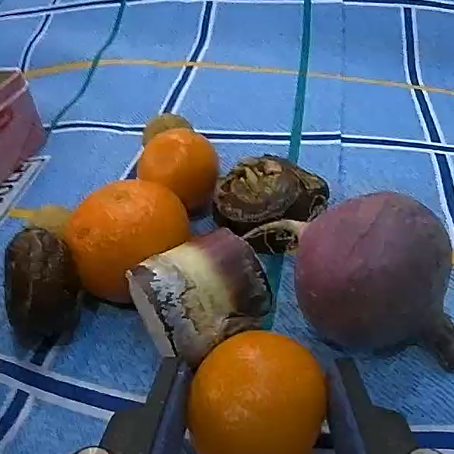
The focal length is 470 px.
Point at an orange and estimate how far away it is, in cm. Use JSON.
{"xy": [258, 393], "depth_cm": 10.6}
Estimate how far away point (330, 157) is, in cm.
22.5
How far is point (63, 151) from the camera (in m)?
0.25
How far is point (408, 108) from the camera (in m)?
0.26
